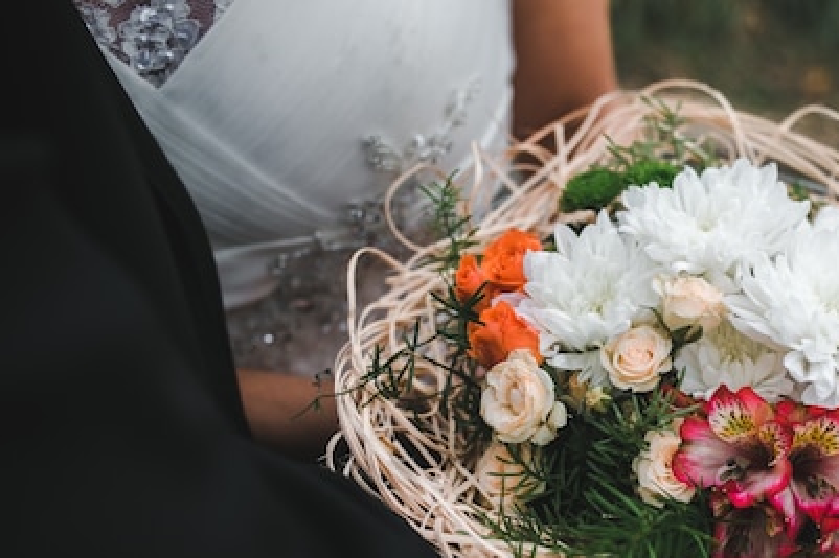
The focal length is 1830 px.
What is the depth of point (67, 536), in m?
0.619
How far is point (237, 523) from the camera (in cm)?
65.0
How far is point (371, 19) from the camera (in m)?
0.922
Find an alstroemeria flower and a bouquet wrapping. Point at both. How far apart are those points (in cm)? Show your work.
Alstroemeria flower: at (823, 465), depth ≈ 77.5 cm
Bouquet wrapping: at (714, 377), depth ≈ 80.3 cm
Gap across the image ≈ 5.9 cm
Depth gap = 80.3 − 77.5 = 2.8 cm
Straight-line distance = √(gap across the image² + depth gap²) = √(5.9² + 2.8²) = 6.5 cm
